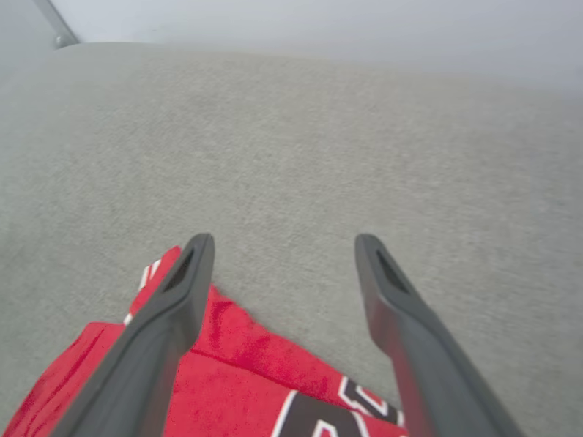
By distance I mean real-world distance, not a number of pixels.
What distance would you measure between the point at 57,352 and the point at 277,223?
18.2 centimetres

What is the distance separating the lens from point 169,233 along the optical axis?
0.280 metres

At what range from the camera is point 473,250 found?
0.231m

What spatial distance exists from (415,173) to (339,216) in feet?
0.226

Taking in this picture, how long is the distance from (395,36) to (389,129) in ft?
0.927

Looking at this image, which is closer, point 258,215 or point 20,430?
point 20,430

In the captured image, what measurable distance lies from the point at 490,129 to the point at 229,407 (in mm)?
281

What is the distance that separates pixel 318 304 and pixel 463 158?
0.527ft

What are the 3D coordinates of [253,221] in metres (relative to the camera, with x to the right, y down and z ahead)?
(-0.029, 0.002, 0.272)

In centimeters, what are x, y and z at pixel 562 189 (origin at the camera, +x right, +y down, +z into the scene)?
(18.8, -2.0, 25.0)

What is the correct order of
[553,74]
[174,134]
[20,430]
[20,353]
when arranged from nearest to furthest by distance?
1. [20,430]
2. [20,353]
3. [174,134]
4. [553,74]

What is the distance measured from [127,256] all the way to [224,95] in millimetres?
199

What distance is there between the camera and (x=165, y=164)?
32.6 cm

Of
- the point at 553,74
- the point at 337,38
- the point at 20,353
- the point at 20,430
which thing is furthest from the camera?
the point at 337,38

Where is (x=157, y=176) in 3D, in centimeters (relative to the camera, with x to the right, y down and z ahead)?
(-12.0, -3.8, 31.9)

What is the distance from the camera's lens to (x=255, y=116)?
1.135ft

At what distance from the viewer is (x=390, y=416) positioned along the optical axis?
0.183 metres

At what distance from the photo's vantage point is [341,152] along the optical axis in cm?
30.0

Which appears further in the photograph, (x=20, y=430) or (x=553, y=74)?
(x=553, y=74)

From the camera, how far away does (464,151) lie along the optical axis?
283 millimetres

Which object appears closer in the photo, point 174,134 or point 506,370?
point 506,370

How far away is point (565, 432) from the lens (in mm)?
172

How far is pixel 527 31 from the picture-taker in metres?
0.439
